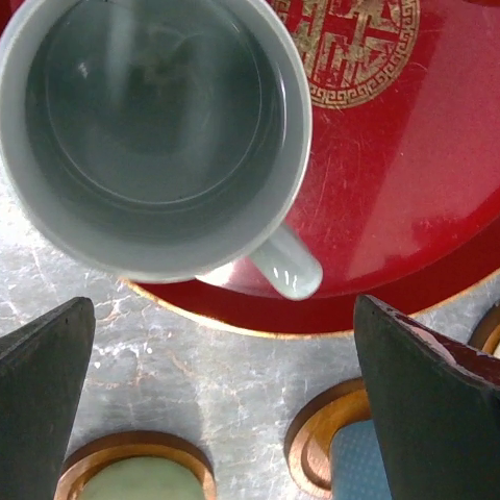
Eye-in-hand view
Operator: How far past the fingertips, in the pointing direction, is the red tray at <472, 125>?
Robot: Something like 11.4 centimeters.
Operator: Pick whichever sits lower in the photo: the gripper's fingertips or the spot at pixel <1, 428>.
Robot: The spot at pixel <1, 428> is lower in the photo.
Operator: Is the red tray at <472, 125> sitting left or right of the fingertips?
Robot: Should be right.
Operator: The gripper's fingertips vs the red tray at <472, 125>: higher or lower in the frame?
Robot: In the frame, the gripper's fingertips appear lower than the red tray at <472, 125>.
